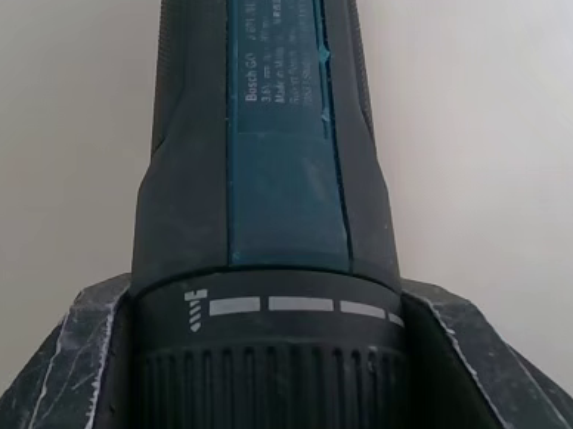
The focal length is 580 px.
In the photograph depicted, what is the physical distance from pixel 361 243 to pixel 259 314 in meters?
0.02

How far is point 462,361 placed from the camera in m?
0.07

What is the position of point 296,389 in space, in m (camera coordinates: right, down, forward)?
(0.001, 0.020, 0.065)

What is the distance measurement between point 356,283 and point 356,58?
0.118 feet

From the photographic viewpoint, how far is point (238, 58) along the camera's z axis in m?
0.08

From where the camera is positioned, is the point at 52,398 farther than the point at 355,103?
No

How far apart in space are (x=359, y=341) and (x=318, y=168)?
0.073 ft

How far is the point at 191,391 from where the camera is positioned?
0.217 feet

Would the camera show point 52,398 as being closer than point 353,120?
Yes

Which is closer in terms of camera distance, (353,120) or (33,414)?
(33,414)

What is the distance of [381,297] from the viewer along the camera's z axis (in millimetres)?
74

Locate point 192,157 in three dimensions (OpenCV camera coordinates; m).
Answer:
(-0.012, -0.008, 0.076)

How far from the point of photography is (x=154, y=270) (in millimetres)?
72

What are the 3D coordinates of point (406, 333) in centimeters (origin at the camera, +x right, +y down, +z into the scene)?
(1.6, 1.6, 7.8)

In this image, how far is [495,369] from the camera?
2.64 inches

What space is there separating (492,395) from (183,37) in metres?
0.06

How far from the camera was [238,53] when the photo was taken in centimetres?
8.2

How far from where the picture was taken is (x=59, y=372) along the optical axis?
6.2 cm

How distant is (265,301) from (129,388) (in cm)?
2.1

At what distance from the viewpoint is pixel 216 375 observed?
0.07m
